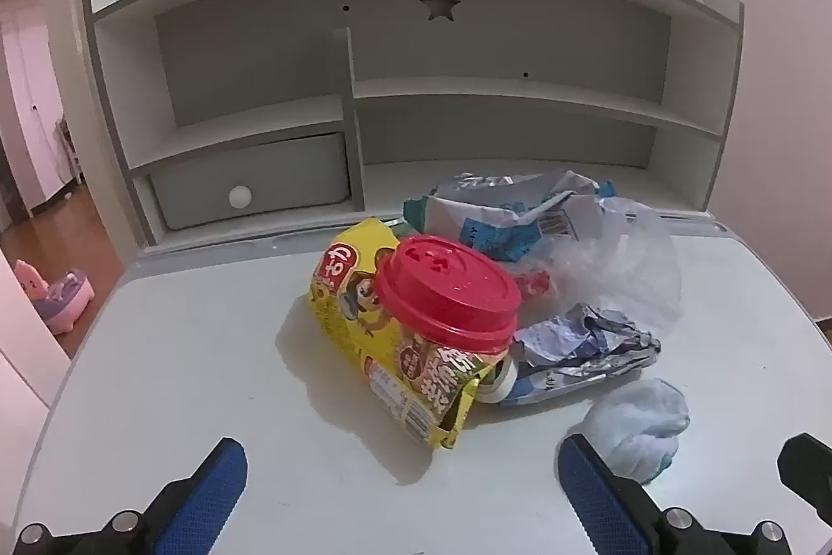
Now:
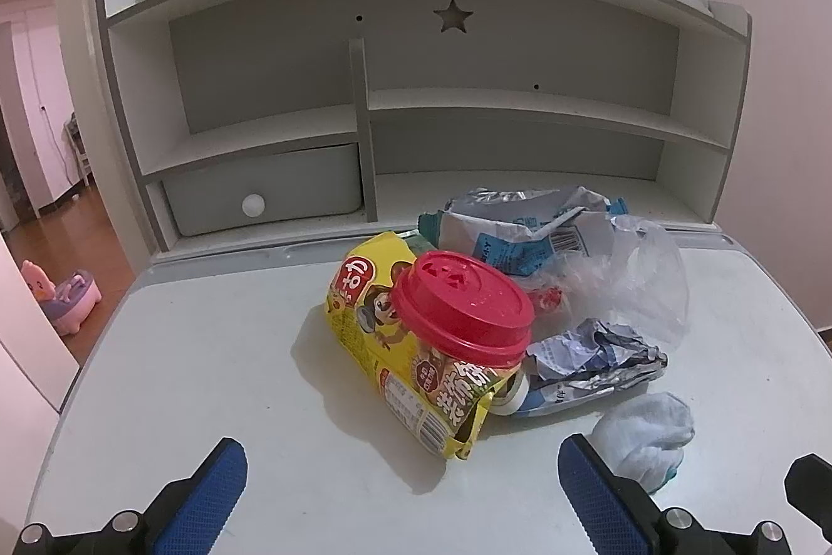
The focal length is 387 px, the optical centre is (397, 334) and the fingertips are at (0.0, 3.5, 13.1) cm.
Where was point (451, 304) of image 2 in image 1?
[435, 289]
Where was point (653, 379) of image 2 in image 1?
[645, 365]
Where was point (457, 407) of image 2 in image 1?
[441, 394]
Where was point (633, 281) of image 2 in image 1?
[623, 266]
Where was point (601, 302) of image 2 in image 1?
[590, 287]
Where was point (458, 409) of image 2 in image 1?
[442, 397]
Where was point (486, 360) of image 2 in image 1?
[471, 346]
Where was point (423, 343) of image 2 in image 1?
[406, 329]
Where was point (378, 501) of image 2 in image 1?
[366, 493]
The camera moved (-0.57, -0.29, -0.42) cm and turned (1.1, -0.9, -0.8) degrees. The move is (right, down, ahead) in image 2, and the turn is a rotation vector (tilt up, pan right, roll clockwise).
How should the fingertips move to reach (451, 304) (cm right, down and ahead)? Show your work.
Match in image 1: (435, 289)
Lens distortion: too large to triangulate
Depth ≈ 18.3 cm
Right of the camera = (x - centre x) * depth / focal length = (451 - 397) * 18.3 / 387 = 2.6 cm
Down from the camera = (y - centre y) * depth / focal length = (304 - 334) * 18.3 / 387 = -1.4 cm
From the fingertips = (right, down, depth) - fingertips = (2.6, -1.4, 18.3) - (0.0, 3.5, 13.1) = (2.6, -4.9, 5.2) cm
Between the fingers? no
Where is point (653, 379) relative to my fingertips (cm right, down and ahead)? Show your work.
Match in image 1: (645, 365)
Lens distortion: too large to triangulate
Depth ≈ 21.3 cm
Right of the camera ≈ 16.8 cm
Down from the camera ≈ 3.0 cm
From the fingertips = (right, down, depth) - fingertips = (16.8, 3.0, 21.3) - (0.0, 3.5, 13.1) = (16.8, -0.5, 8.2) cm
Between the fingers? no
